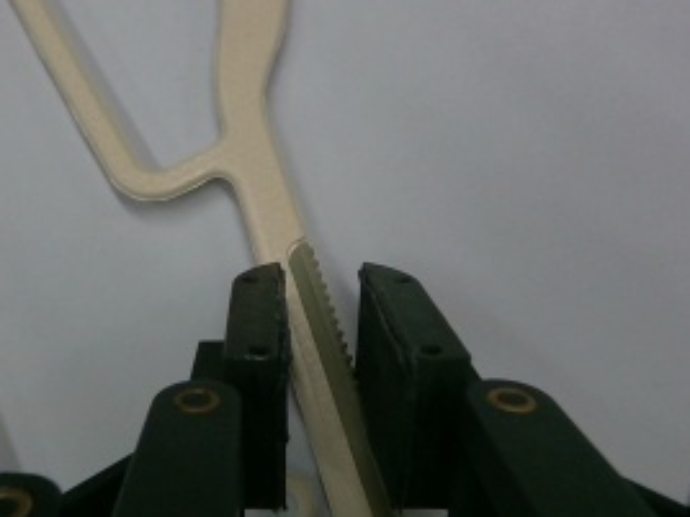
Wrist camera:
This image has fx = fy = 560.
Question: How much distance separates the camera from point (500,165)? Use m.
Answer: 0.114 m

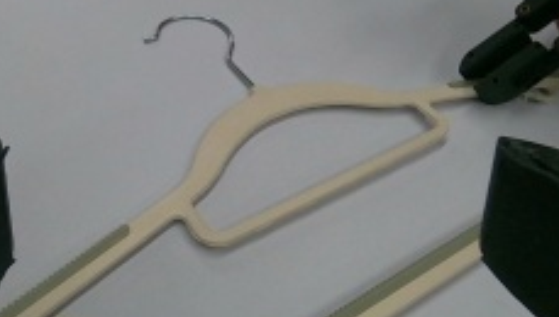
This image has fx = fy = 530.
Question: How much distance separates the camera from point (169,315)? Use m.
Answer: 0.200 m

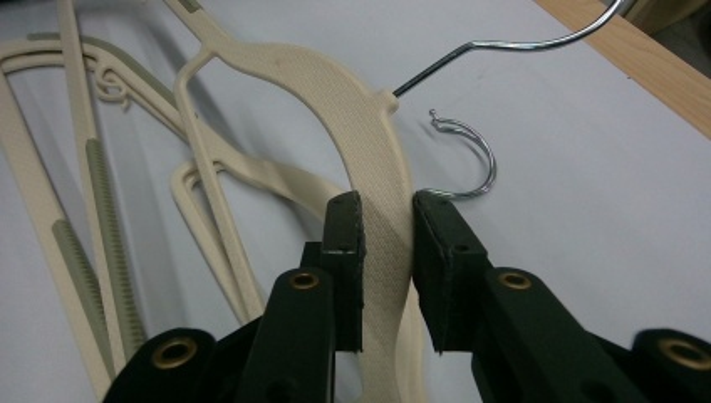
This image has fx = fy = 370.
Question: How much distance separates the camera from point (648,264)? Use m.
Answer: 0.180 m

